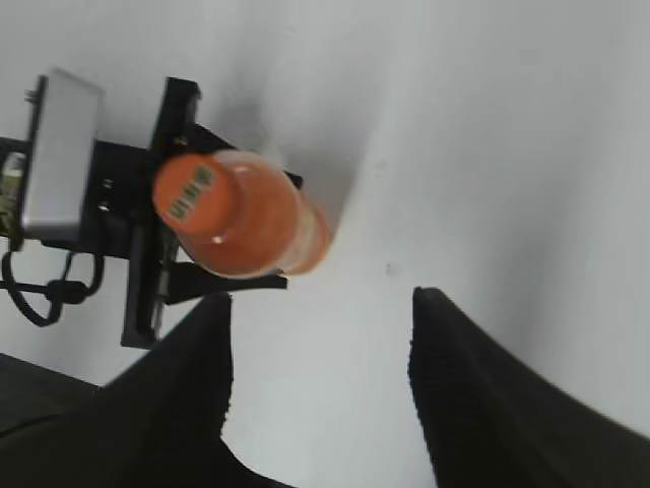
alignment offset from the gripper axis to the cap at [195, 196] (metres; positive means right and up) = (-0.045, 0.008)
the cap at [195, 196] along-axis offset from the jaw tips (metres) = 0.071
